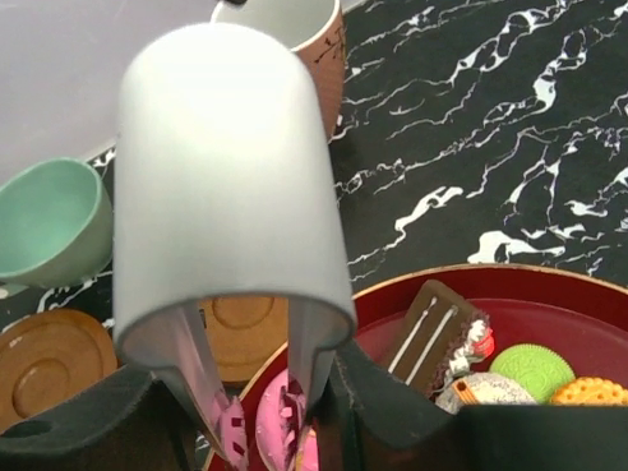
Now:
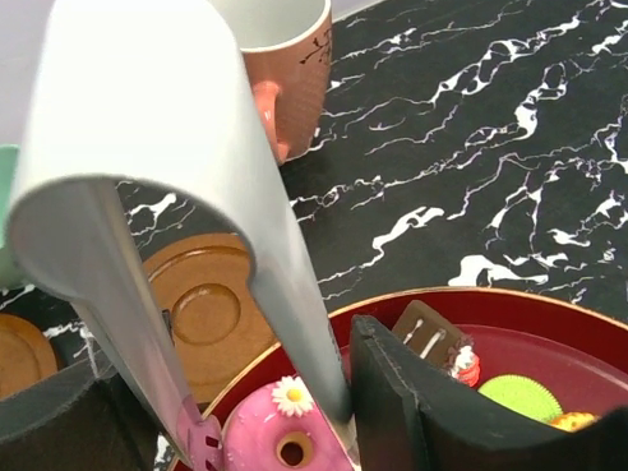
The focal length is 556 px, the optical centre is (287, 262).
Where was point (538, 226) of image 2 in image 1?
[555, 199]
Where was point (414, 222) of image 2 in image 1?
[434, 203]
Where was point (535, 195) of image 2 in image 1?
[553, 169]
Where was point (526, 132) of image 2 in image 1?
[544, 104]
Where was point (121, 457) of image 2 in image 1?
on the gripper
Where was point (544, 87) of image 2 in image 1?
[563, 57]
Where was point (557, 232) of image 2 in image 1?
[574, 204]
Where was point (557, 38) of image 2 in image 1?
[577, 4]
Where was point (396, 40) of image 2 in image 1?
[414, 20]
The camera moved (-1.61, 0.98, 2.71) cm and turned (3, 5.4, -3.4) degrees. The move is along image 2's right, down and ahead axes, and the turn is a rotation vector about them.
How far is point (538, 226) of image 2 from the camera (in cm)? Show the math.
Match in image 1: (555, 199)
Lens distortion: small
Corrected for the turn = (555, 199) rotated by (-3, -5.4, 3.4) degrees = (494, 244)
Parallax in x = 494 − 538 = -44 px
Pixels from centre = 494 − 287 = 207 px
Depth = (focal length × move right − pixels from centre × move ahead) / parallax = (556 × (-1.61) − 207 × 2.71) / (-44) = (-895.16 − 560.97) / (-44) = -1456.13 / (-44) = 33.1 cm
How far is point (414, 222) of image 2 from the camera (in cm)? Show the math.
Match in image 1: (434, 203)
Lens distortion: small
Corrected for the turn = (434, 203) rotated by (-3, -5.4, 3.4) degrees = (381, 240)
Parallax in x = 381 − 414 = -33 px
Pixels from centre = 381 − 287 = 94 px
Depth = (focal length × move right − pixels from centre × move ahead) / parallax = (556 × (-1.61) − 94 × 2.71) / (-33) = (-895.16 − 254.74) / (-33) = -1149.9 / (-33) = 34.8 cm
